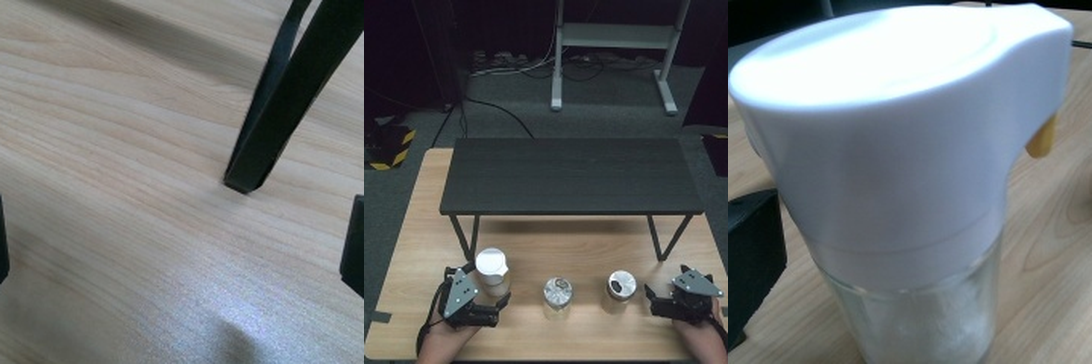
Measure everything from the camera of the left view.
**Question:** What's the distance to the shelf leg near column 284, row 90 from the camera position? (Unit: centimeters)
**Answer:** roughly 11.3 cm

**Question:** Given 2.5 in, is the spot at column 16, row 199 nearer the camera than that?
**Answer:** nope

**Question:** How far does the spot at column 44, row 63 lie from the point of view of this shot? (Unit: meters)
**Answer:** roughly 0.177 m

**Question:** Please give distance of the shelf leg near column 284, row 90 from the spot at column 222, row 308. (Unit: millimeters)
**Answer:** roughly 74 mm

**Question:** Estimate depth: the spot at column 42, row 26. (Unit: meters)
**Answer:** roughly 0.198 m

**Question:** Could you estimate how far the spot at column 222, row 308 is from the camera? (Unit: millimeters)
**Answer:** roughly 119 mm

